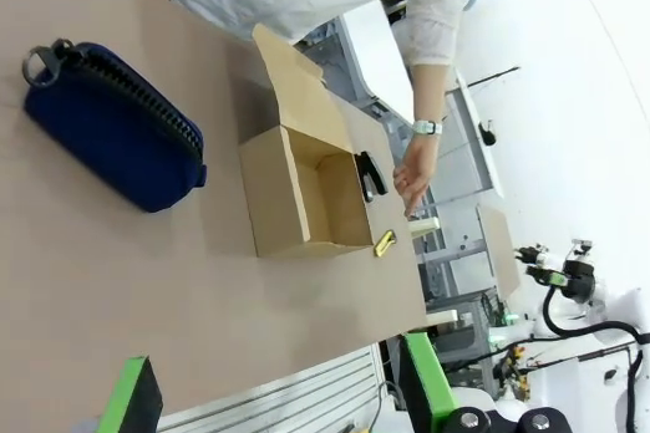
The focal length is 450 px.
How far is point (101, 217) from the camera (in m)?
0.469
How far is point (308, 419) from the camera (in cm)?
87.9
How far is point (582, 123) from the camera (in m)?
3.380
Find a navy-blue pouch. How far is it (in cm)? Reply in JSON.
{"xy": [113, 123], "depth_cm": 43.8}
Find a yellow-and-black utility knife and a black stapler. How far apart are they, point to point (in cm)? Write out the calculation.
Yellow-and-black utility knife: at (385, 244), depth ≈ 107.0 cm
Black stapler: at (371, 174), depth ≈ 105.4 cm
Offset in the image plane ≈ 17.1 cm
Depth offset = 107.0 - 105.4 = 1.6 cm
Distance = sqrt(offset in the image plane^2 + depth offset^2) = sqrt(17.1^2 + 1.6^2) = 17.2 cm
